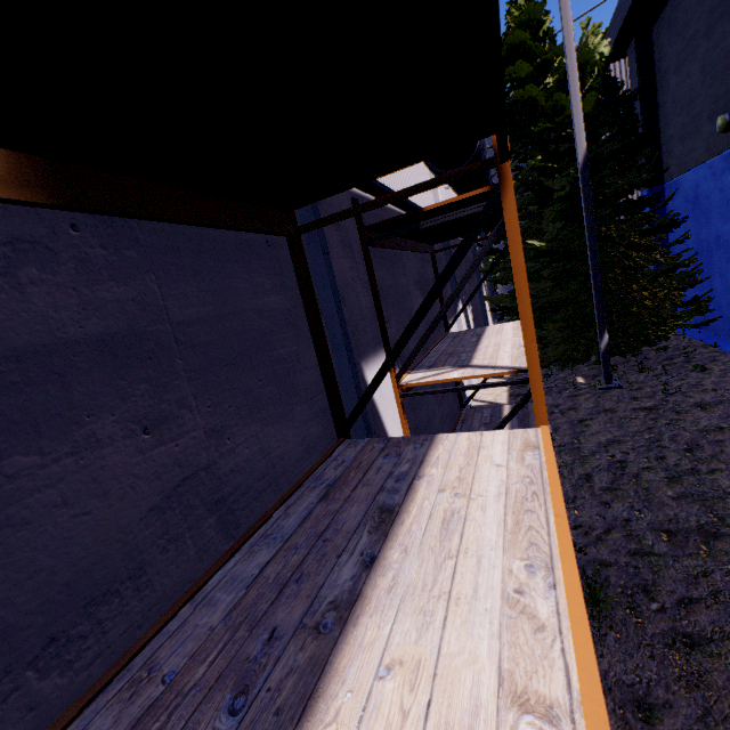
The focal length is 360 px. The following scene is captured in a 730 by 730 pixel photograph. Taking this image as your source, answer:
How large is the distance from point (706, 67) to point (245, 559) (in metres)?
15.1

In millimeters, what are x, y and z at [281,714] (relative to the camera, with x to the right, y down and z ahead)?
(-283, 1179, 1231)

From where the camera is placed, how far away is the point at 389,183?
666 cm

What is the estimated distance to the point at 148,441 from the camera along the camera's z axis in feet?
6.31

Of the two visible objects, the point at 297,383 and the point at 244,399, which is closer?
the point at 244,399

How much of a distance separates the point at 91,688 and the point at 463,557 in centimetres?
164

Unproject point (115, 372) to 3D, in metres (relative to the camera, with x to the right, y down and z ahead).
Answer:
(-1.24, 0.04, 1.82)

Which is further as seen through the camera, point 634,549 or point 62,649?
point 634,549

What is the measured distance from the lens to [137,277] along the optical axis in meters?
1.99

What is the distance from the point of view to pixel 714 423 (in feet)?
21.3

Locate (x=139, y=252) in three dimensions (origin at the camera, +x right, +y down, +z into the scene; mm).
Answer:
(-1250, -623, 2025)

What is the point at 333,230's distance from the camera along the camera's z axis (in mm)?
3799

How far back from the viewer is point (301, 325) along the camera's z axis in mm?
3395

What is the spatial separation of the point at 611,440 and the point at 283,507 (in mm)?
6591

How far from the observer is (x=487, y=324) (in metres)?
18.5

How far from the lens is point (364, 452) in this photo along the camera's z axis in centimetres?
319

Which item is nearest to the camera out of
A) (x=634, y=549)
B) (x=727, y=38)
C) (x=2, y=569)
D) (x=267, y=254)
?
(x=2, y=569)

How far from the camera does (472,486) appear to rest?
2.29m

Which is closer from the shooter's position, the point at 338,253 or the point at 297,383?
the point at 297,383

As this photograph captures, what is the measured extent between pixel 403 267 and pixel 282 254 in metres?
3.82

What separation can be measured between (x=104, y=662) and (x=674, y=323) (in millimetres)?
12765

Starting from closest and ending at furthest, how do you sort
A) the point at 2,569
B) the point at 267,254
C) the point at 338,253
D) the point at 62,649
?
the point at 2,569, the point at 62,649, the point at 267,254, the point at 338,253

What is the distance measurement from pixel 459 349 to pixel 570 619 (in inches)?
222
